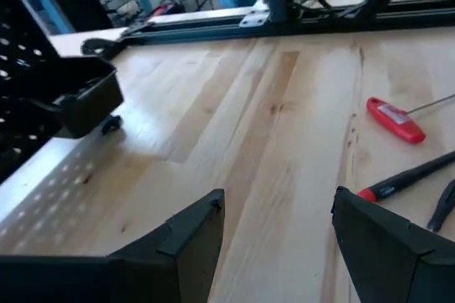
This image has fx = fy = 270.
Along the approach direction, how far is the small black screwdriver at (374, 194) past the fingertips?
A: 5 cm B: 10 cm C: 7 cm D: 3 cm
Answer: B
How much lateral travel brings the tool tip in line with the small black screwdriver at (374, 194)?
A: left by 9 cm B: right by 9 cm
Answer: B
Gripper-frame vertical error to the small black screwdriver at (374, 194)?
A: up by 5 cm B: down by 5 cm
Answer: B
